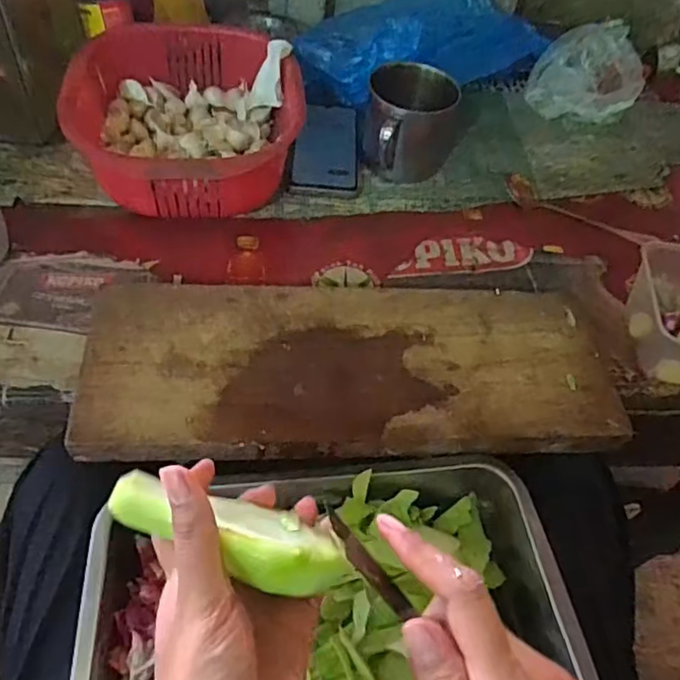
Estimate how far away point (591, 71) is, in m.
0.752
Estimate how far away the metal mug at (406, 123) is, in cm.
65.0
